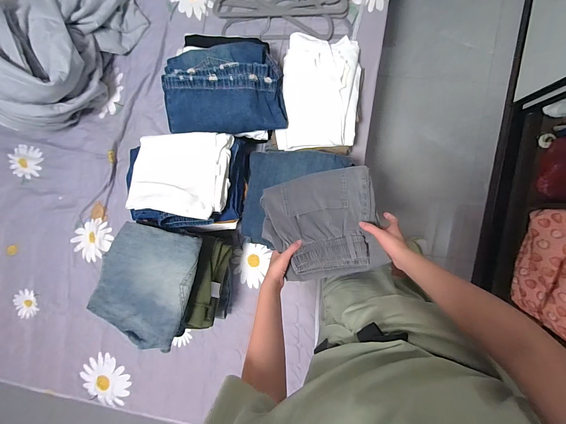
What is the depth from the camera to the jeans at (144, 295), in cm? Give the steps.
Edge pixels: (169, 231), (140, 349)
Physical size parallel to the image plane ≈ 29.9 cm
Size in the image = √((169 − 140)² + (349 − 231)²) = 122 px
Focal length ≈ 270 px
Distance from the camera = focal length × physical size / size in the image = 270 × 29.9 / 122 = 66.2 cm
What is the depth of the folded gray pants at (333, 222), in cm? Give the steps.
Edge pixels: (261, 235), (375, 209)
Physical size parallel to the image plane ≈ 27.1 cm
Size in the image = √((375 − 261)² + (235 − 209)²) = 117 px
Distance from the camera = focal length × physical size / size in the image = 270 × 27.1 / 117 = 62.5 cm
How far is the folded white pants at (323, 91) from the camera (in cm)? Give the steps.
Edge pixels: (305, 33), (292, 150)
Physical size parallel to the image plane ≈ 33.8 cm
Size in the image = √((305 − 292)² + (150 − 33)²) = 118 px
Distance from the camera = focal length × physical size / size in the image = 270 × 33.8 / 118 = 77.3 cm
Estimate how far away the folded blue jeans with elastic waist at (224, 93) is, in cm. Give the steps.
Edge pixels: (162, 87), (282, 87)
Physical size parallel to the image plane ≈ 34.1 cm
Size in the image = 282 − 162 = 120 px
Distance from the camera = focal length × physical size / size in the image = 270 × 34.1 / 120 = 76.7 cm
